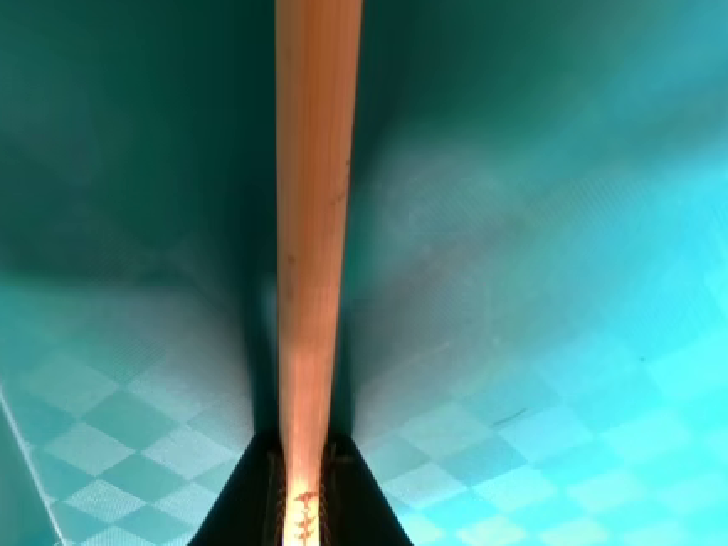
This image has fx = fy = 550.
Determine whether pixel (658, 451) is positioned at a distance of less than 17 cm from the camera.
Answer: yes
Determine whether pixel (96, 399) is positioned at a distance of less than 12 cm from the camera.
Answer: yes
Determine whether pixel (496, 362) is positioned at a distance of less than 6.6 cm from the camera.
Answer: no
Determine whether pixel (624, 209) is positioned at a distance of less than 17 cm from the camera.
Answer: yes
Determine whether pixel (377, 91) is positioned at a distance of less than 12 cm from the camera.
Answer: yes
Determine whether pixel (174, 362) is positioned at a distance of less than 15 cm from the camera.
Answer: yes
